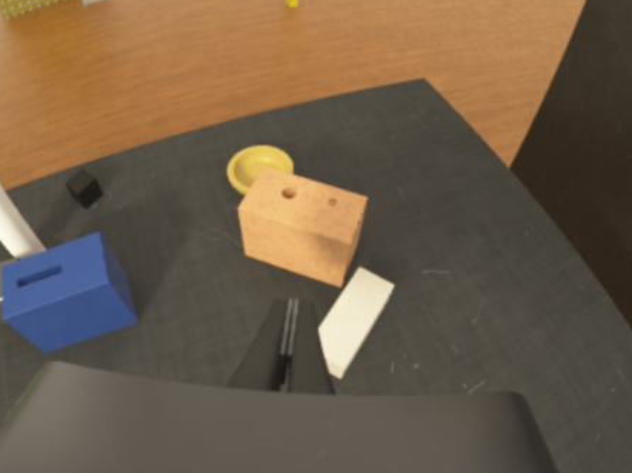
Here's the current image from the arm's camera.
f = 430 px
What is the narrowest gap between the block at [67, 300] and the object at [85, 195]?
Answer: 0.078 m
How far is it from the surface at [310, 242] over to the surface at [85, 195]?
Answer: 0.199 m
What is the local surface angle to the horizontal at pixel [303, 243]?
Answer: 90°
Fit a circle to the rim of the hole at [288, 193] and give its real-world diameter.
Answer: 0.010 m
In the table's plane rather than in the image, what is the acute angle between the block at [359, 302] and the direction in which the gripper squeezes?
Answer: 61°
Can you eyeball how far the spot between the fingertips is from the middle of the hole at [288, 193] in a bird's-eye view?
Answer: 0.114 m
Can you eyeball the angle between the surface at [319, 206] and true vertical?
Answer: 89°
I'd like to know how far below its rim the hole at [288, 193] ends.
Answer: 0.008 m
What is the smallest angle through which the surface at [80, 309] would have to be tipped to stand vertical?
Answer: 0°
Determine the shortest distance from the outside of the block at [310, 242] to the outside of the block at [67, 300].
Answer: 0.090 m
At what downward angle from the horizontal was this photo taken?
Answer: 55°
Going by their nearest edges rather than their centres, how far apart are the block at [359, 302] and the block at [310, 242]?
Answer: 0.007 m
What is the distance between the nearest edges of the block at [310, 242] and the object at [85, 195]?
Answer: 0.143 m
